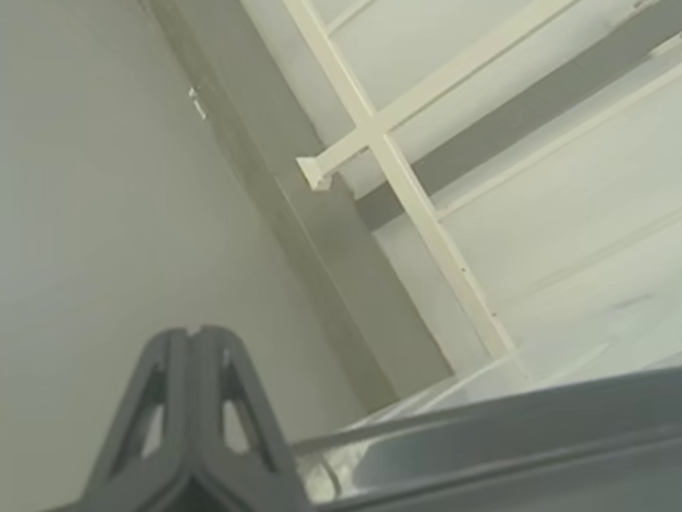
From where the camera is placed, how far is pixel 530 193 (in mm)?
1296

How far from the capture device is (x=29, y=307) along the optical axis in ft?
2.64

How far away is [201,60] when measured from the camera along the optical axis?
4.166 feet

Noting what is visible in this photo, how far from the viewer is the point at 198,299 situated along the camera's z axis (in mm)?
1052

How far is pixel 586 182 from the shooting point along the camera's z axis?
126.2cm

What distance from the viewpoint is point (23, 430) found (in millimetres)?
731

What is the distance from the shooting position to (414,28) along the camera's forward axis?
1290 mm

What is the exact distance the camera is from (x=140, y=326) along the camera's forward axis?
0.93 metres
